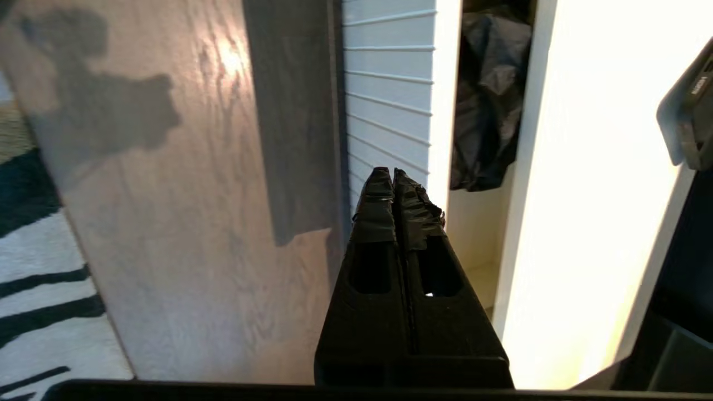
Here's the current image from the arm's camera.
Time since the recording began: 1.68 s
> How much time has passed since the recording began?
1.68 s
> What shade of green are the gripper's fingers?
The gripper's fingers are black, not green.
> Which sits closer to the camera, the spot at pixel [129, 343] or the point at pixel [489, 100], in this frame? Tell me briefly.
Going with the point at pixel [489, 100].
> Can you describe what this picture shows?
A black gripper points toward white furniture with a ridged panel and crumpled black material inside, beside a wood-look floor and a black and white patterned rug.
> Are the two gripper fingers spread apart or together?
Together, nearly closed
